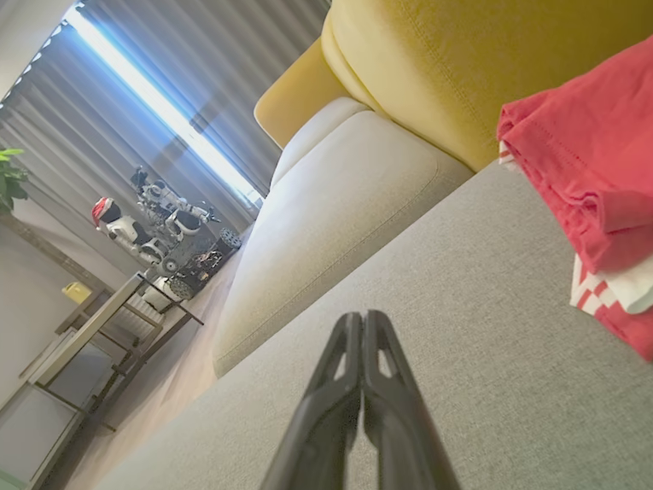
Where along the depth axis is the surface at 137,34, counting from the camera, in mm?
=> 3458mm
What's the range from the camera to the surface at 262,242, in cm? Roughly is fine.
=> 100cm
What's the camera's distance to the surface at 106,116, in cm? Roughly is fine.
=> 364cm
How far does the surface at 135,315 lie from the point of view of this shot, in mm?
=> 3253mm
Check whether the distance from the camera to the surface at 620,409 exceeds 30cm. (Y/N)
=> N
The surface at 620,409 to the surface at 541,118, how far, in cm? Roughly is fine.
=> 16cm
